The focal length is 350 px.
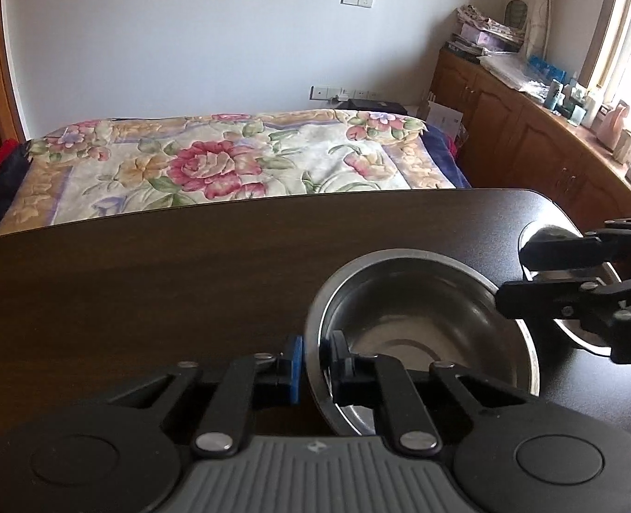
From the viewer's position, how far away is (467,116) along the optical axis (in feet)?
5.348

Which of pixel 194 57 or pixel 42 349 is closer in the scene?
pixel 42 349

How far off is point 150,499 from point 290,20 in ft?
6.275

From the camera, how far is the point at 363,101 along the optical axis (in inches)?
74.94

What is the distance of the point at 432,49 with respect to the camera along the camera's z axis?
5.625 feet

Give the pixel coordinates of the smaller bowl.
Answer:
[592,338]

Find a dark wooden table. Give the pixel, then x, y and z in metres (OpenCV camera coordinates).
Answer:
(176,291), at (-0.087, 0.022, 0.203)

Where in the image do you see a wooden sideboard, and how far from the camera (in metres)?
[547,142], 1.155 metres

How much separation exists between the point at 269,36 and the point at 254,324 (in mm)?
1795

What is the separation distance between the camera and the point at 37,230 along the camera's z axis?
218mm

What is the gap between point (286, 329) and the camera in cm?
19.7

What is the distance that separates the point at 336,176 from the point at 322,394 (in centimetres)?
84.3

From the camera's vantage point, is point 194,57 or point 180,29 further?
point 194,57

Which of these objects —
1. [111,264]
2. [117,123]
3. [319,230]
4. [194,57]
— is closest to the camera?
[111,264]

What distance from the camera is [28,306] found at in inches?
6.85

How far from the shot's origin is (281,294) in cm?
21.2

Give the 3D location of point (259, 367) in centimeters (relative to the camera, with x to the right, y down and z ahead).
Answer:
(-1.7, 3.4, 10.0)

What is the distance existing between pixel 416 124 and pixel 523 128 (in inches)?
22.67

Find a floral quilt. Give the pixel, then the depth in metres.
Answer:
(223, 166), 0.896 metres

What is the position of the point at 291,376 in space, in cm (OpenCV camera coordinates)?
(-0.8, 3.8, 10.5)

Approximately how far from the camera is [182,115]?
1733 millimetres

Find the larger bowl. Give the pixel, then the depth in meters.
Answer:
(418, 305), 0.194 meters
